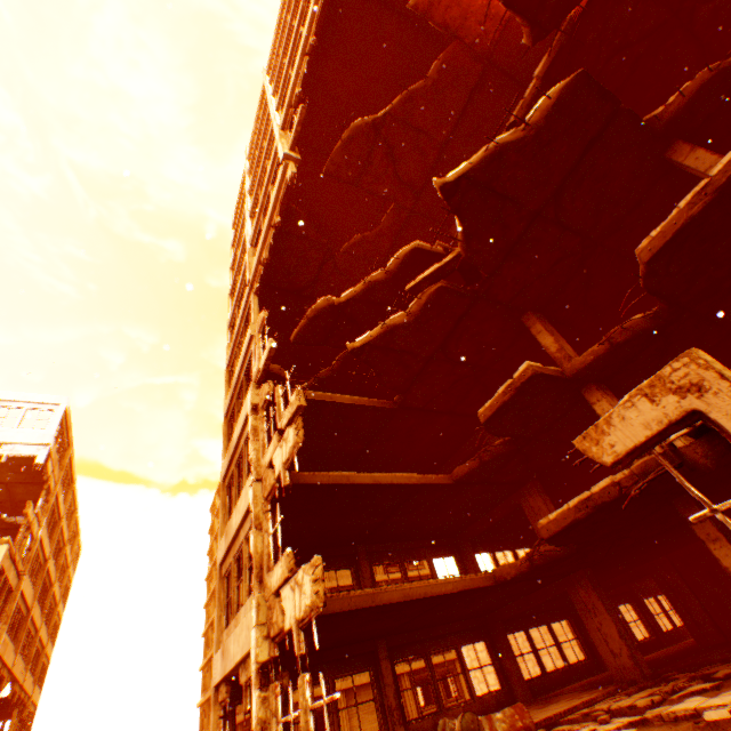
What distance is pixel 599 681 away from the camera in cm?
1168

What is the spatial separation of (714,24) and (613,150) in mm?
5537

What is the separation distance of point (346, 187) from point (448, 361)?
31.0 feet

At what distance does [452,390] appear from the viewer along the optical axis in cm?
1354

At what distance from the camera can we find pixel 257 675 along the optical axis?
656 centimetres

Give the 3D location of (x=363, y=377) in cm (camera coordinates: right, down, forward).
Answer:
(-8, 54, 1645)

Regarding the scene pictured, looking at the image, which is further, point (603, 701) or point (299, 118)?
point (299, 118)

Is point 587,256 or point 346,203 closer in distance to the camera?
point 587,256

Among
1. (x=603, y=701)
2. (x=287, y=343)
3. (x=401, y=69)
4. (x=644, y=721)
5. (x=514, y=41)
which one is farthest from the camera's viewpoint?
(x=287, y=343)

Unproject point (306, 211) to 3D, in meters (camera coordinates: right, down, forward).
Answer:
(-2.68, -6.99, 16.62)

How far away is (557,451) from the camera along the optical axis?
1229 centimetres

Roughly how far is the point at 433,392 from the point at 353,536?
605 centimetres

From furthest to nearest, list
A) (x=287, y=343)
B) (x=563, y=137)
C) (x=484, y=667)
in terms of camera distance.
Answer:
1. (x=484, y=667)
2. (x=287, y=343)
3. (x=563, y=137)

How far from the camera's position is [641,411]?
12.5 ft

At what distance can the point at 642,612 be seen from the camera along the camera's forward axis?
18.1 meters

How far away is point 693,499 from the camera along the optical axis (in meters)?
7.22

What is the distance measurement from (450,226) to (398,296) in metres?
4.81

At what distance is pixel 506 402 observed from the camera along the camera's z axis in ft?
30.3

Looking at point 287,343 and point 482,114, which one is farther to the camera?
point 287,343

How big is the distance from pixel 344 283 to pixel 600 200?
9839mm

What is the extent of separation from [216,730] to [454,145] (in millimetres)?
18882

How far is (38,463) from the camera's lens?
2098 cm

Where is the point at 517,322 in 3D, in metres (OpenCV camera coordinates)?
(4.89, -1.37, 11.73)
